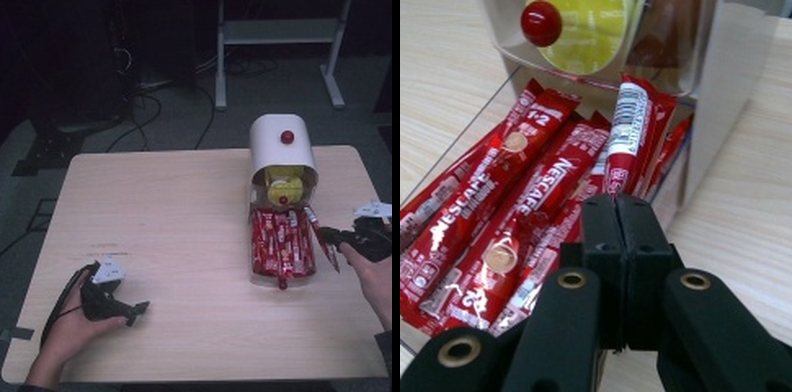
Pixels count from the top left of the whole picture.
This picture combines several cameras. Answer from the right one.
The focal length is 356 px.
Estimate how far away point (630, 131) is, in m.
0.127
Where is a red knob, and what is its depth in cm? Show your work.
Position in the image: (542, 22)
Endpoints: (521, 23), (562, 23)
Apparent size = 562 - 521 = 41 px
Physical size ~ 1.6 cm
Distance = focal length * physical size / apparent size = 356 * 1.6 / 41 = 13.9 cm
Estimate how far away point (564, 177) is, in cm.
18.9
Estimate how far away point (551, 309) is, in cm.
6.2
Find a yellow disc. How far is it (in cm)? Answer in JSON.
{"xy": [592, 32], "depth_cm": 15.9}
